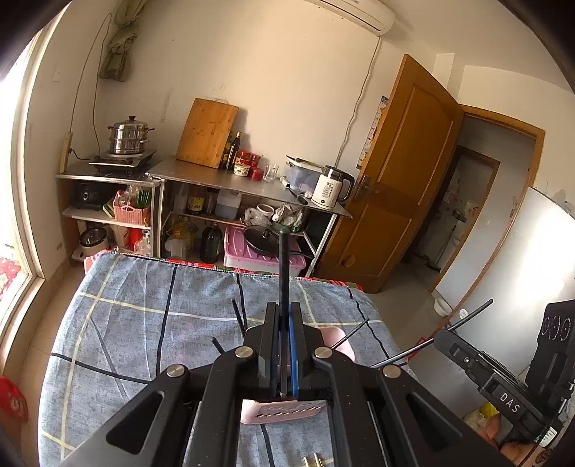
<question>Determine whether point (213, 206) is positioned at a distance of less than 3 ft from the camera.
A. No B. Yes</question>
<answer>A.</answer>
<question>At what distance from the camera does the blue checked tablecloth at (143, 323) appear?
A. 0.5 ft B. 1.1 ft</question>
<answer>B.</answer>
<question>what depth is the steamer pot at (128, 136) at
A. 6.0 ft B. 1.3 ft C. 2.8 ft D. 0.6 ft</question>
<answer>C.</answer>
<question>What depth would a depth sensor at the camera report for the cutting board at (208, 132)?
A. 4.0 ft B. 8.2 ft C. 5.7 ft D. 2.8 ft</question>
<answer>A.</answer>
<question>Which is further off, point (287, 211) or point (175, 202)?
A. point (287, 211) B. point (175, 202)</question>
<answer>A.</answer>
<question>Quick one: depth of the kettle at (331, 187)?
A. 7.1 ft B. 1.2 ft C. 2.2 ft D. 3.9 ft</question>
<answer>D.</answer>
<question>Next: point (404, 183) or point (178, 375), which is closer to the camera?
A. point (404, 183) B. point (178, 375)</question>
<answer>B.</answer>
